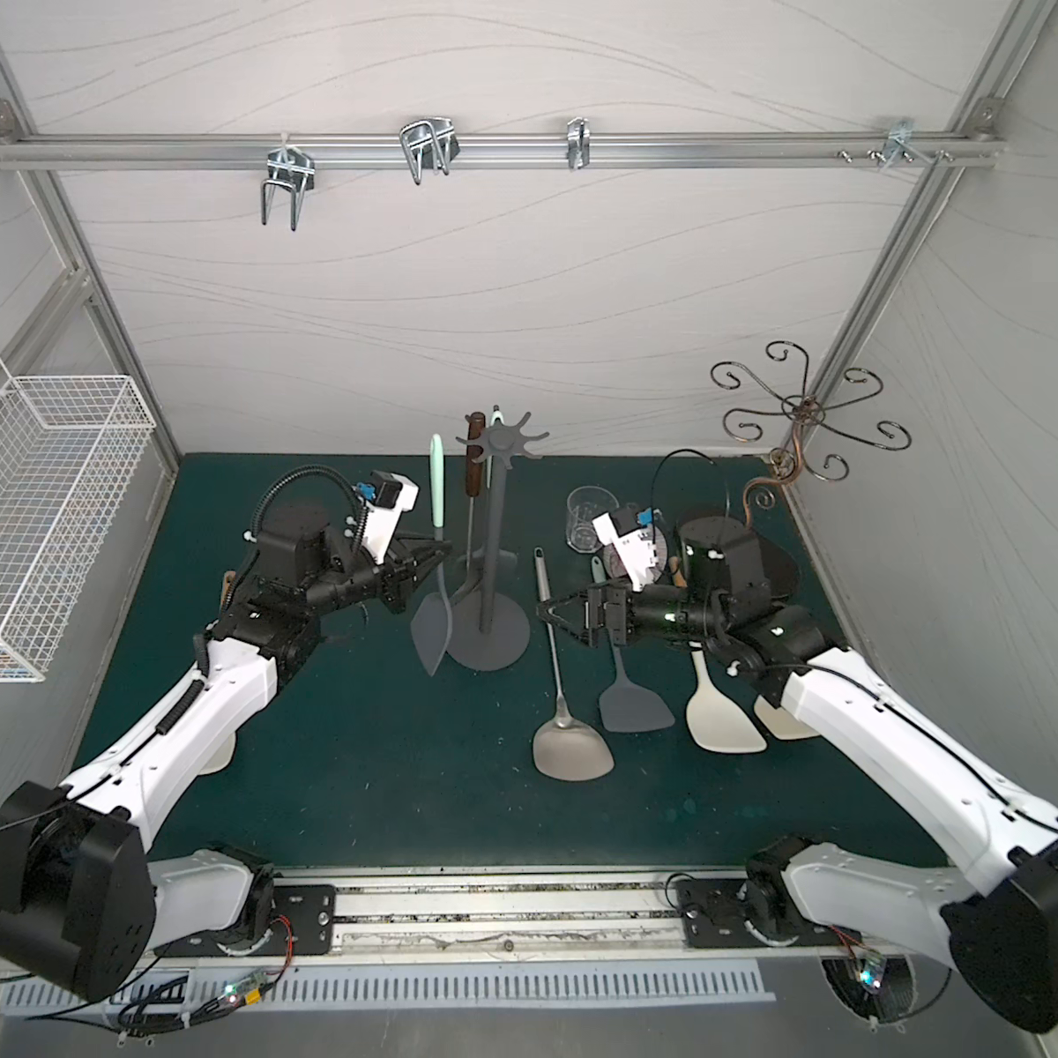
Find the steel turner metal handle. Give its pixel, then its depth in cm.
(561, 741), 88.5 cm
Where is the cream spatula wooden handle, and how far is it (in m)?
(717, 722), 0.883 m
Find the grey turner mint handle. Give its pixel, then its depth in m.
(626, 707), 0.899 m
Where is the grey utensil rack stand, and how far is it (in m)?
(473, 620), 0.994 m
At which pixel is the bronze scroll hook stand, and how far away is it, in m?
(810, 413), 0.853 m
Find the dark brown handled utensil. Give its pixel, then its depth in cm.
(474, 420), 70.8 cm
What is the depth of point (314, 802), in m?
0.83
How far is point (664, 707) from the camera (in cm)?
89.2
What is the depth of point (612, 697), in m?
0.92
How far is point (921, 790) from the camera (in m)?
0.46
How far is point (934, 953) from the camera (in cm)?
49.0
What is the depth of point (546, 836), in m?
0.81
